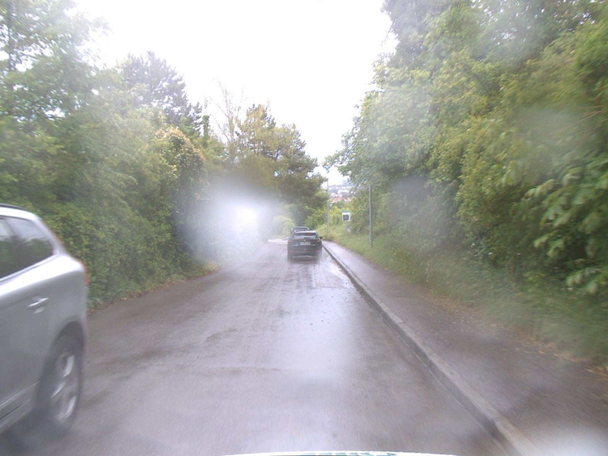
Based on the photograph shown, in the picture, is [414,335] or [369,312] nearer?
[414,335]

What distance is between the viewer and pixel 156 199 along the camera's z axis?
55.4ft

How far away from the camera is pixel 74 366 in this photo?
4.74 meters

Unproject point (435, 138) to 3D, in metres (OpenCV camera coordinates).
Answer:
(2.47, -1.59, 11.45)

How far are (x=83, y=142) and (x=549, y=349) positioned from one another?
26.1 ft

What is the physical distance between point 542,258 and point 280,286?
9156 mm

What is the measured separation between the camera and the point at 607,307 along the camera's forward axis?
19.8ft

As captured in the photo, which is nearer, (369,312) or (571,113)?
(571,113)

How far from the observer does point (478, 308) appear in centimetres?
1060

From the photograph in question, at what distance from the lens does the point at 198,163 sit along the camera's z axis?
1744 centimetres

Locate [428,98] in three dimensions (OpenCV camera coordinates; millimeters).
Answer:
(2693, -2664, 13222)

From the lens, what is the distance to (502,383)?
5868 millimetres

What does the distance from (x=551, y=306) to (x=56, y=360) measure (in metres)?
5.74

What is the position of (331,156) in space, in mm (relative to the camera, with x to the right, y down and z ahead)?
(1095, -2664, 23872)

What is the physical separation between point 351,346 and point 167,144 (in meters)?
8.36

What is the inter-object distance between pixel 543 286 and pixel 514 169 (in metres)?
2.46

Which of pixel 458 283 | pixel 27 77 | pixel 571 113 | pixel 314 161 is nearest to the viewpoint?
pixel 571 113

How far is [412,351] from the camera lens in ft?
26.8

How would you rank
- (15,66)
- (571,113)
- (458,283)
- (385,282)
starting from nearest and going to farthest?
(571,113) → (15,66) → (458,283) → (385,282)

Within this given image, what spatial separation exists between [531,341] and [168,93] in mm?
47361

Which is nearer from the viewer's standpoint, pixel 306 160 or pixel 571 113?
pixel 571 113

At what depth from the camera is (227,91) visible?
3727 centimetres

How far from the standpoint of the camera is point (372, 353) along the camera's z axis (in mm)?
7985
